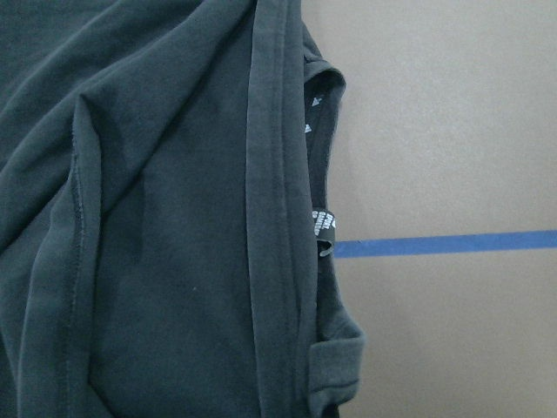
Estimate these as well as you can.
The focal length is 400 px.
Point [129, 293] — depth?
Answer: About 21.9 cm.
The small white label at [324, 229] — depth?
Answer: About 21.9 cm.
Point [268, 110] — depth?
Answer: About 23.5 cm.
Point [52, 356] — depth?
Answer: About 20.3 cm.
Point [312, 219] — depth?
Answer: About 21.2 cm.
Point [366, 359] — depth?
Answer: About 20.8 cm.
